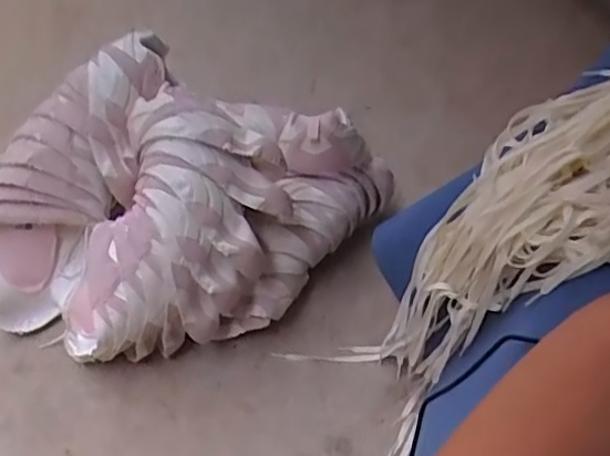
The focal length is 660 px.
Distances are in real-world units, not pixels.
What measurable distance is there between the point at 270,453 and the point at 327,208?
1.175ft

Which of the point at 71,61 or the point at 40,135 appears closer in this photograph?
the point at 40,135

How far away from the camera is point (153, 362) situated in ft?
2.951

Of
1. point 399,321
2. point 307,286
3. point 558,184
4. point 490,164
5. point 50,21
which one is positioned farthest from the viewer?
point 50,21

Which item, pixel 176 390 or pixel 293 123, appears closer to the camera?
pixel 176 390

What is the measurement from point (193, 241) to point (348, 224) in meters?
0.302

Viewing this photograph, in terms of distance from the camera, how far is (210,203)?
0.816 meters

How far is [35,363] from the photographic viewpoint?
0.907m

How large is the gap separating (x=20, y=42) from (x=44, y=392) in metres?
1.029

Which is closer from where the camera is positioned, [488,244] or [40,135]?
[488,244]

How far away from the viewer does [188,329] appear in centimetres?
84.4

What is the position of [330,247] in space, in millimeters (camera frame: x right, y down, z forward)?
(39, 30, 1007)

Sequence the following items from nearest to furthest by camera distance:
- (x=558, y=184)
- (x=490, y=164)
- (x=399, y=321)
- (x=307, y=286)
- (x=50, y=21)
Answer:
(x=558, y=184), (x=490, y=164), (x=399, y=321), (x=307, y=286), (x=50, y=21)

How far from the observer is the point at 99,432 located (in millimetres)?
830

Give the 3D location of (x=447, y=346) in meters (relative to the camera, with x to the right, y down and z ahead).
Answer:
(0.168, 0.140, 0.774)

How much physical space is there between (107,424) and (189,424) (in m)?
0.104

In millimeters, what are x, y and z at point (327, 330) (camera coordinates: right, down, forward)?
(32, 150, 960)

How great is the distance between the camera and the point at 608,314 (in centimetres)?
31.9

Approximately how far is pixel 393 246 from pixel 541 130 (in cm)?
23.9

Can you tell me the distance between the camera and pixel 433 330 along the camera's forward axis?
838 millimetres

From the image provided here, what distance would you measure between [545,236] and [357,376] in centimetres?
37.5

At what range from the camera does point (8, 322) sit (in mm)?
925

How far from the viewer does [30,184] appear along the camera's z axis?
893 mm
